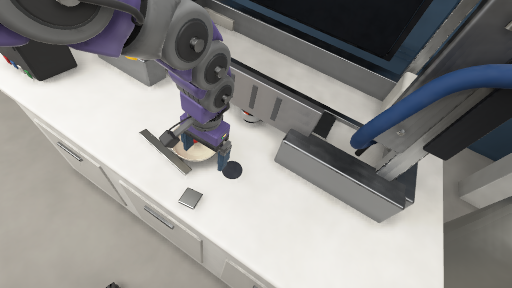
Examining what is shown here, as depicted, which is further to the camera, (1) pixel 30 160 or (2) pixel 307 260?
(1) pixel 30 160

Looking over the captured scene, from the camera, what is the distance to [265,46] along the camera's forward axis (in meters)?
1.312

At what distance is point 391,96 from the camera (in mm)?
1048

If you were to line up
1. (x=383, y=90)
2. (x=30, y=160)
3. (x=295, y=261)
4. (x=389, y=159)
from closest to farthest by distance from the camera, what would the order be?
(x=295, y=261) → (x=389, y=159) → (x=383, y=90) → (x=30, y=160)

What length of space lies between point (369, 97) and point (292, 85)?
0.424 meters

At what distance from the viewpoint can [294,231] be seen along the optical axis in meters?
0.663

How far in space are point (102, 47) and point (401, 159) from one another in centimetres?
70.4

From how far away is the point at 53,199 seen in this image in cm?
135.5

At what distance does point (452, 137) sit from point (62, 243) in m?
1.772

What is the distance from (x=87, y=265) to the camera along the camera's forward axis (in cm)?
118.6

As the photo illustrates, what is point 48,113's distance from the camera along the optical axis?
0.763m

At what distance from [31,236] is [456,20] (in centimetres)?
230.0

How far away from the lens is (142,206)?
1.004 meters

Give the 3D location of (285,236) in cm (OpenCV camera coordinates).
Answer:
(8.6, 27.0, 64.9)

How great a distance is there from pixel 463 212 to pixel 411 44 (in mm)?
1543

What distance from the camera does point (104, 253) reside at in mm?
1232

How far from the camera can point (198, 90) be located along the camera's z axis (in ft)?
1.091

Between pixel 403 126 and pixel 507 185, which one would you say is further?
pixel 507 185

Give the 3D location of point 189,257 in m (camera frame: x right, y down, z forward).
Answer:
(-0.387, 0.661, 1.294)

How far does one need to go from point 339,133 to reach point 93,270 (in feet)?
4.704

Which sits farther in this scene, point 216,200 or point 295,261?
point 216,200

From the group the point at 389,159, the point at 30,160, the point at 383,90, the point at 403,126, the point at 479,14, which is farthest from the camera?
the point at 30,160

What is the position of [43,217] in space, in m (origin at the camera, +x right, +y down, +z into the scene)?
(-1.231, 0.426, 1.286)
